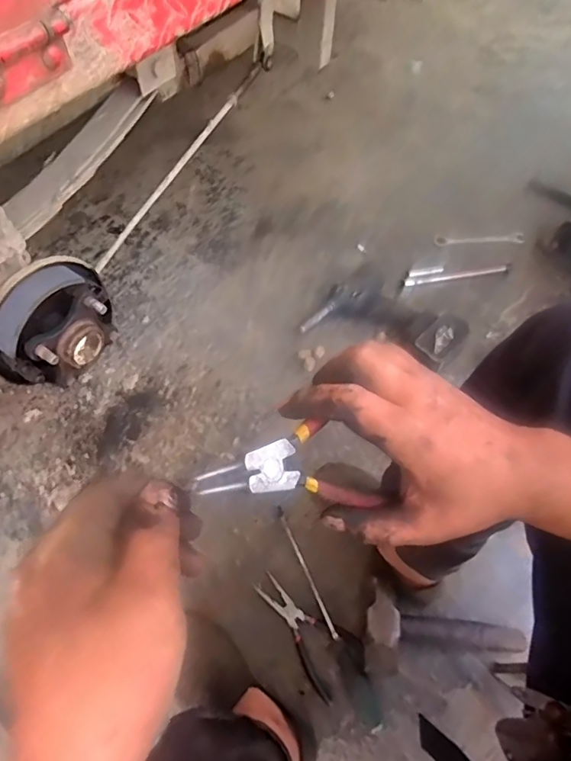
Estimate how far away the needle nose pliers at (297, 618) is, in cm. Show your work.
Edges: (258, 585), (328, 704)
True size across the line of sight ≈ 19.7 cm
Size in the image = √((328 − 258)² + (704 − 585)²) = 138 px
Focal length ≈ 500 px
Depth = focal length × true size ÷ size in the image = 500 × 19.7 ÷ 138 = 71.4 cm
